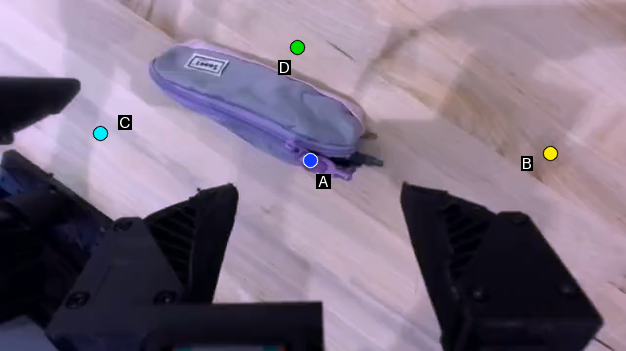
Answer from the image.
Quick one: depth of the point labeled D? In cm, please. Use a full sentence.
In this image, the depth of the point labeled D is roughly 37.1 centimetres.
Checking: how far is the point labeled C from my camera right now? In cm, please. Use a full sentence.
The estimated depth of the point labeled C from the camera is 47.9 centimetres.
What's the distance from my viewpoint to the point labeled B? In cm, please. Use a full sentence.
The distance between the lens and the point labeled B is 33.8 centimetres.
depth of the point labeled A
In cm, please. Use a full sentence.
The estimated depth of the point labeled A from the camera is 32.0 centimetres.
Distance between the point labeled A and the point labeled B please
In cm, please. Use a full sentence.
The real-world distance between the point labeled A and the point labeled B is approximately 22.6 centimetres.
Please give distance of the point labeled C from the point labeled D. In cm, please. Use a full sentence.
The 3D distance between the point labeled C and the point labeled D comes to 30.1 centimetres.
